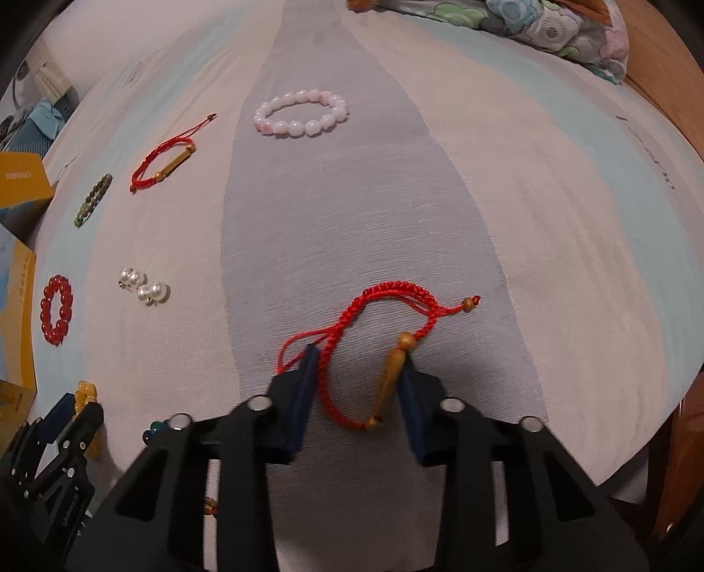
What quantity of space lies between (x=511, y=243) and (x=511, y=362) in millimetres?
65

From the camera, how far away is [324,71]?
0.23 m

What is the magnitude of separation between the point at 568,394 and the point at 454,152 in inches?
6.49

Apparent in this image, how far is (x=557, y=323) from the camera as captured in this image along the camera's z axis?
0.12 metres

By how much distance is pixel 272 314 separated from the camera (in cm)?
12.5

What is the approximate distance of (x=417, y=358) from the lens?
114mm

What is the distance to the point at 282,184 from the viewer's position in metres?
0.15

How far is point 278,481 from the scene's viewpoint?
0.314 feet

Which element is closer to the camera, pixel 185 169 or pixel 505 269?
pixel 505 269

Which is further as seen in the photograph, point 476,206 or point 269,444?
point 476,206

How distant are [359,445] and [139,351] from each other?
0.446 ft

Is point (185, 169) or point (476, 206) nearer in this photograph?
point (476, 206)

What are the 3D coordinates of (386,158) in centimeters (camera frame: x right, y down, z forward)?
(1.7, -8.2, 15.9)

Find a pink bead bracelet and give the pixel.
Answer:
(302, 112)

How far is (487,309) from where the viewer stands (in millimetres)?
120

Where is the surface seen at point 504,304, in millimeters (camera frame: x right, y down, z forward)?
(72, 9, 121)

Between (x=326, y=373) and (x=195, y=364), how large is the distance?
0.07m

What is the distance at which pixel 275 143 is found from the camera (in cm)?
17.2

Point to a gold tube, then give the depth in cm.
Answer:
(390,377), 10.6 cm
